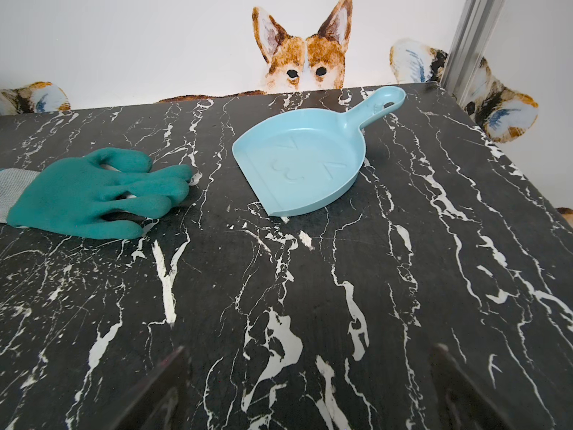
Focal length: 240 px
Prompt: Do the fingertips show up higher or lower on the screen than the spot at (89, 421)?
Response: higher

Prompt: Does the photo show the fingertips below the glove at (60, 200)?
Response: yes

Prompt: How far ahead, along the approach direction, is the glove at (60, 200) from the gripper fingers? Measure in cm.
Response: approx. 15 cm

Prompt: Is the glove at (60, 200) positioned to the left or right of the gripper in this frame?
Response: left

